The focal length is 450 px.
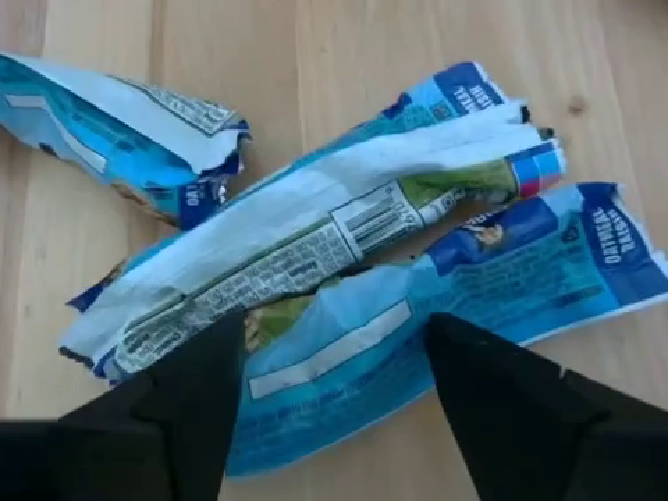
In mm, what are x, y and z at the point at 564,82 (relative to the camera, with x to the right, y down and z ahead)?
(68, -50, 139)

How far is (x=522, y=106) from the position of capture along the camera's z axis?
0.119m

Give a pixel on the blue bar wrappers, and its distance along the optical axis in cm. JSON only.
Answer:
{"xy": [359, 309], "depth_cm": 10.4}

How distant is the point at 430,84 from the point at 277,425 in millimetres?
99

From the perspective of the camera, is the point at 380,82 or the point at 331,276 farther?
the point at 380,82

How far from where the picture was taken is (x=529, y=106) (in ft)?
0.453

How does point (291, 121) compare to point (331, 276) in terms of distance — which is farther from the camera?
point (291, 121)

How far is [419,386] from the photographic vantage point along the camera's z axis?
0.111 m

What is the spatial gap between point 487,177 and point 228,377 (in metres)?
0.075

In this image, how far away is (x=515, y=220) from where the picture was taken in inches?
4.15

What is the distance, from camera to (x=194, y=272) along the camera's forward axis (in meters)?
0.110

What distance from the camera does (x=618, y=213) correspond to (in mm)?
106

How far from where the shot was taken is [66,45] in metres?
0.158

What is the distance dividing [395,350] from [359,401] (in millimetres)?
15

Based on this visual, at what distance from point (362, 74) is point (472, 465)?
11.4 cm

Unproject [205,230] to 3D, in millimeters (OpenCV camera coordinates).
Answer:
(-33, -5, 113)

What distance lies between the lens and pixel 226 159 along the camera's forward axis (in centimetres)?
12.1
